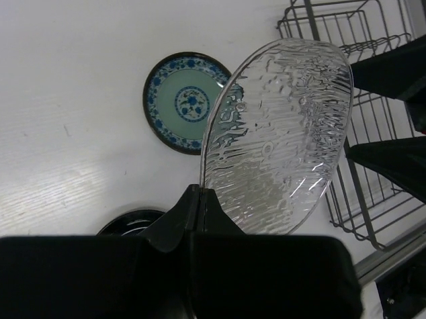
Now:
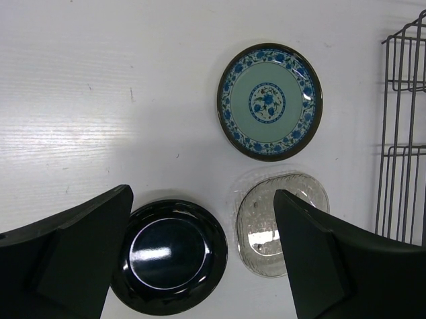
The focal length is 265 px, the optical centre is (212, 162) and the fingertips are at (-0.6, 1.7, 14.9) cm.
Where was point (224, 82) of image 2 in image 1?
[147, 96]
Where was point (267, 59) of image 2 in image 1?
[180, 67]
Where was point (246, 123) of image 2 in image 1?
[178, 126]
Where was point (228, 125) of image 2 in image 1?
[162, 132]
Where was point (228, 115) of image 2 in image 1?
[160, 124]
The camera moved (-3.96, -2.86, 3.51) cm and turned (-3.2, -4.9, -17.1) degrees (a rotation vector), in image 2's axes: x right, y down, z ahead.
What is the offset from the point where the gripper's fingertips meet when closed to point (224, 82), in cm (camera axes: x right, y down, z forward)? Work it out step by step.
In image 1: (147, 96)
Lens distortion: small
Corrected for the turn = (147, 96) rotated by (3.2, 4.9, 17.1) degrees = (194, 68)
Shift in x = 194 - 224 = -30 px
Pixels from centre = 194 - 212 = -18 px
Depth = (focal length × move right - pixels from centre × move ahead) / shift = (265 × (-3.96) - (-18) × 3.51) / (-30) = (-1049.4 - (-63.18)) / (-30) = -986.22 / (-30) = 32.9 cm
Right of the camera ≈ 1.5 cm
Down from the camera ≈ -10.1 cm
From the fingertips = (right, down, depth) - fingertips = (1.5, -10.1, 32.9) - (-0.6, 1.7, 14.9) = (2.1, -11.8, 18.0) cm
If I closed now, would that point be between the fingertips? no
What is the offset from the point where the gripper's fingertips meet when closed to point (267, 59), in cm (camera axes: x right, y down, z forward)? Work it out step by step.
In image 1: (180, 67)
Lens distortion: small
Corrected for the turn = (180, 67) rotated by (3.2, 4.9, 17.1) degrees = (234, 48)
Shift in x = 234 - 267 = -33 px
Pixels from centre = 234 - 212 = 22 px
Depth = (focal length × move right - pixels from centre × move ahead) / shift = (265 × (-3.96) - 22 × 3.51) / (-33) = (-1049.4 - 77.22) / (-33) = -1126.62 / (-33) = 34.1 cm
Right of the camera ≈ 7.2 cm
Down from the camera ≈ -13.5 cm
From the fingertips = (right, down, depth) - fingertips = (7.2, -13.5, 34.1) - (-0.6, 1.7, 14.9) = (7.8, -15.2, 19.2) cm
If I closed now, would that point be between the fingertips? no
